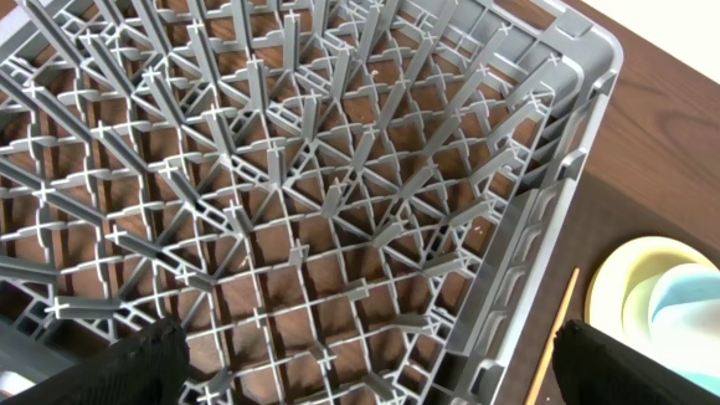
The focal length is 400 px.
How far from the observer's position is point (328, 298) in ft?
1.158

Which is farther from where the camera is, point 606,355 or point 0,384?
point 0,384

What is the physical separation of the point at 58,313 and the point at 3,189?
13.3 centimetres

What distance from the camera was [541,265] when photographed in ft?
0.980

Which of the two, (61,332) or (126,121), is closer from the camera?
(61,332)

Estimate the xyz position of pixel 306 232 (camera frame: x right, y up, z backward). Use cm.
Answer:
(-4.9, -2.8, -36.9)

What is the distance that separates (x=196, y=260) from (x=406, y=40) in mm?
310

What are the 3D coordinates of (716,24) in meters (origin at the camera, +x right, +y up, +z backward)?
(0.418, 0.209, -0.460)

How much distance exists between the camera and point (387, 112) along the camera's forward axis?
378mm

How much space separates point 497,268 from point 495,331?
6.9cm

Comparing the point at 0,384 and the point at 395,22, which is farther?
the point at 395,22

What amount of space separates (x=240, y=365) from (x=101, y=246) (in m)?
0.153

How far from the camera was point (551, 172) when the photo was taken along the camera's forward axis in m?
0.356

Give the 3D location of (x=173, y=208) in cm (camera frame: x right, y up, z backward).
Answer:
(-16.5, -0.5, -35.7)

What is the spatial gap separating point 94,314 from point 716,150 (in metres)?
0.681

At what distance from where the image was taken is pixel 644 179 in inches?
17.91

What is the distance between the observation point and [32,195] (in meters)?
0.343

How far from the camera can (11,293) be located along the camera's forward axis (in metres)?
0.321

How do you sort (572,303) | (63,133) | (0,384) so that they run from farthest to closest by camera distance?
(572,303) → (63,133) → (0,384)

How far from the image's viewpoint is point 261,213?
1.191 ft

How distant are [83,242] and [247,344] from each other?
0.162 meters

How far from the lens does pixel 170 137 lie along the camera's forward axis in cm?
37.2

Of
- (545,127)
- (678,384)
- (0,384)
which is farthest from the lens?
(545,127)
